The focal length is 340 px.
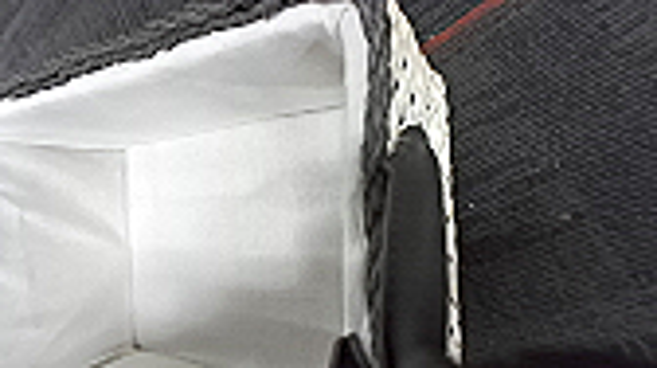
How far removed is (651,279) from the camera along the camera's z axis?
8.47 inches

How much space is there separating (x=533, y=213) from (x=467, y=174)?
0.174 ft

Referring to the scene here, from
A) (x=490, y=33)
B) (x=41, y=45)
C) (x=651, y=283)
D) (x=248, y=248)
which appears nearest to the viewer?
(x=651, y=283)

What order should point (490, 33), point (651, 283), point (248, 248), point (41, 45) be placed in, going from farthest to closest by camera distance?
1. point (41, 45)
2. point (248, 248)
3. point (490, 33)
4. point (651, 283)

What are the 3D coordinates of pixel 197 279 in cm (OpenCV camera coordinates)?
(-12.7, 9.7, 35.6)

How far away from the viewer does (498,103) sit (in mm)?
257

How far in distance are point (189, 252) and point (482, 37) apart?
0.334 m

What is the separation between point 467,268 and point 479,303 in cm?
2.8

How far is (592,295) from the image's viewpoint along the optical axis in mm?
229

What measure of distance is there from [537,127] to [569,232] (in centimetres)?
7.7

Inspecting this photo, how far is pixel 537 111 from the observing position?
0.806ft

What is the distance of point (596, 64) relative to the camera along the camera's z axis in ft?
0.753

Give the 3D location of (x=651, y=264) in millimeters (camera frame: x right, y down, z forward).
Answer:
(211, 49, 215)

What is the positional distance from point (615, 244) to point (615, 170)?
0.161 ft

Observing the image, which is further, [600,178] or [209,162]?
[209,162]

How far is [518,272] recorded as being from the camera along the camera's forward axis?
250 mm

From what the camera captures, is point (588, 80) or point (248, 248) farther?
point (248, 248)

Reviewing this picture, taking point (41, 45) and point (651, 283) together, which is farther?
point (41, 45)

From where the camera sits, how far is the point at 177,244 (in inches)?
14.33

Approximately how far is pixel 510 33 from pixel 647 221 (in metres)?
0.156

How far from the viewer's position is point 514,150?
0.252 meters

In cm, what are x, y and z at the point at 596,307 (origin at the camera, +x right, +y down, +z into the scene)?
(18.7, 8.1, 22.8)

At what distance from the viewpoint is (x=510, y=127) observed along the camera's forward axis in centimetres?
25.3
